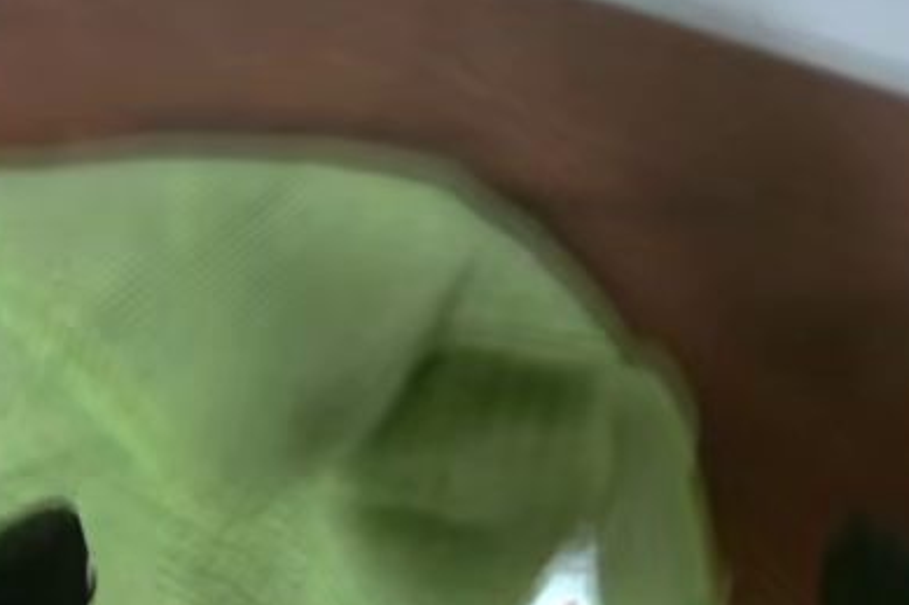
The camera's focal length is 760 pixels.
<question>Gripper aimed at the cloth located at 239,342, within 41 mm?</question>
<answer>No.</answer>
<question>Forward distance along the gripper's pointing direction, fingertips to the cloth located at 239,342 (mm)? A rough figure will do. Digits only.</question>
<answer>108</answer>
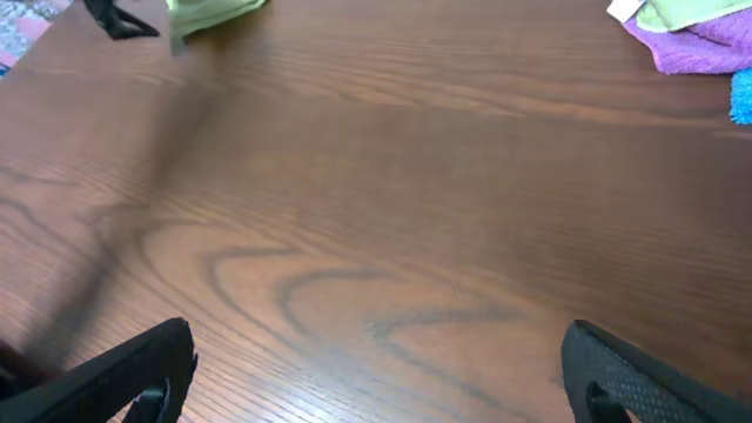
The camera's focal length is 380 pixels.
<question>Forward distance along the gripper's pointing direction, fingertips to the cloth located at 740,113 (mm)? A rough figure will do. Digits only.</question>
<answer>222</answer>
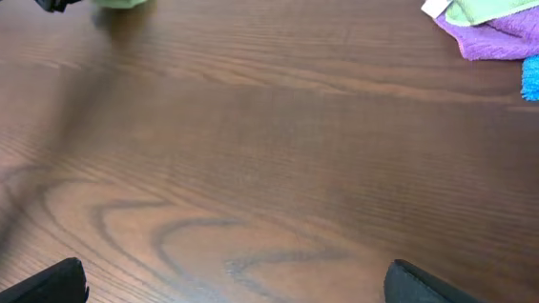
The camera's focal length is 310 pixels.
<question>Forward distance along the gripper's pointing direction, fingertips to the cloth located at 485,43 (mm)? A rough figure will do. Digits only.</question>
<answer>271</answer>
